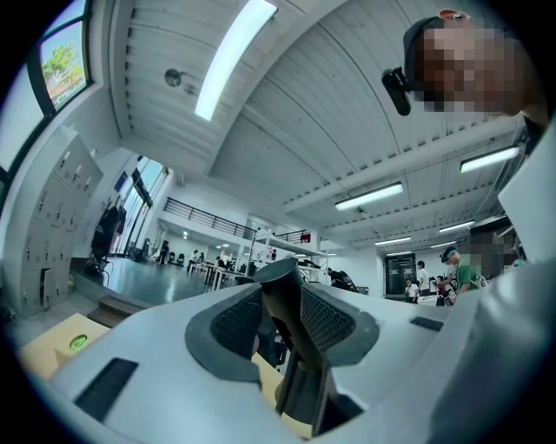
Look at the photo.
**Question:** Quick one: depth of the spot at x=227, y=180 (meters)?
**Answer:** 2.457 m

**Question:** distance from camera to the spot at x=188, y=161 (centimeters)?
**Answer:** 195.3 cm

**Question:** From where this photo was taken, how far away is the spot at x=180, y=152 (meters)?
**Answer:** 1.856 m

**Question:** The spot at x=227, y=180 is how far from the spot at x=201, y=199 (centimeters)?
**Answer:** 288.3 cm

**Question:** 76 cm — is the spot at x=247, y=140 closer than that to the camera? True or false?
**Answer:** false

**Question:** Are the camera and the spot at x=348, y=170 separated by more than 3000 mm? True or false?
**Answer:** false

